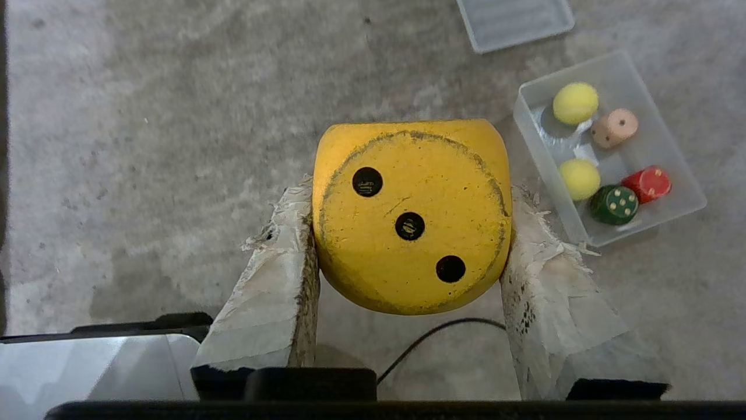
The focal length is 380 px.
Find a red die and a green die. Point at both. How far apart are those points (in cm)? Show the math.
Red die: at (646, 184), depth ≈ 54.6 cm
Green die: at (613, 205), depth ≈ 54.5 cm
Gap across the image ≈ 5.9 cm
Depth gap = 54.6 − 54.5 = 0.1 cm
Total distance = √(gap across the image² + depth gap²) = √(5.9² + 0.1²) = 5.9 cm
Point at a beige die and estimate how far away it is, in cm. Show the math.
Pixel: (615, 128)
Edge pixels: (606, 115), (622, 142)
Size in pixels = √((622 − 606)² + (142 − 115)²) = 31 px
True size ≈ 4.8 cm
Depth = focal length × true size / size in pixels = 380 × 4.8 / 31 = 58.8 cm
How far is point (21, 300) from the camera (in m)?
0.653
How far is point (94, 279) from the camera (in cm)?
64.8
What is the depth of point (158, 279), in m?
0.639
